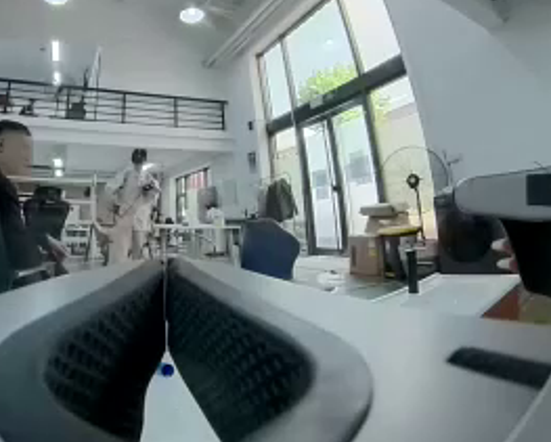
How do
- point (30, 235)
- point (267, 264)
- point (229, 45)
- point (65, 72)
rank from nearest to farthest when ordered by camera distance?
point (30, 235) < point (267, 264) < point (65, 72) < point (229, 45)

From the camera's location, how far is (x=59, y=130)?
5.458m

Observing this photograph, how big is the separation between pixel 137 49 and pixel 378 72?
5263mm

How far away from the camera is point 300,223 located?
6882mm

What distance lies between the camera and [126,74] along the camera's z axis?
6.116 m

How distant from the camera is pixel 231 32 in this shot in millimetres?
6636

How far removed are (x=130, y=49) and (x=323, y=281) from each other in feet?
20.391

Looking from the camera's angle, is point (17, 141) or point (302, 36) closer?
point (17, 141)

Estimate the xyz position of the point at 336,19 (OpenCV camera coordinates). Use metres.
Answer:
(1.377, -3.641, 5.379)

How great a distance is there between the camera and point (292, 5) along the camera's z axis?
561.2 centimetres

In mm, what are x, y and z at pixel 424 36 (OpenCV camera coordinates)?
(2241, -2345, 4006)

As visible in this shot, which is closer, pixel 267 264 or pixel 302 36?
pixel 267 264

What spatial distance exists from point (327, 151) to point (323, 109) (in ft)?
2.636

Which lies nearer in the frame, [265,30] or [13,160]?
[13,160]

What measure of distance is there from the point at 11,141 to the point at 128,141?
19.115 ft

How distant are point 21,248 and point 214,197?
21.715 feet

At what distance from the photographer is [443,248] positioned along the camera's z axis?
153.80 inches

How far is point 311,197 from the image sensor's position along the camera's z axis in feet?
22.030

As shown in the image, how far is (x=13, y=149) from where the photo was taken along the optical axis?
1.112m

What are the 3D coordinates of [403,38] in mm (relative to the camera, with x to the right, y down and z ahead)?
(2041, -2475, 4256)

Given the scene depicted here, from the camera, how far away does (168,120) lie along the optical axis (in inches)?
273.47

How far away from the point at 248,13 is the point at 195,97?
2451mm

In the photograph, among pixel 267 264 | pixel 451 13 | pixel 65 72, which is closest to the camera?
pixel 267 264
